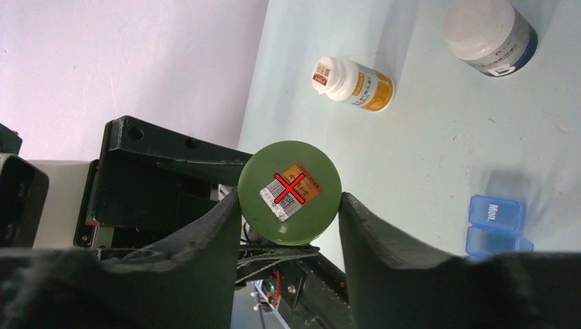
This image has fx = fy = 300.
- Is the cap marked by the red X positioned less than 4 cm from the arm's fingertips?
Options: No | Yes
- Yes
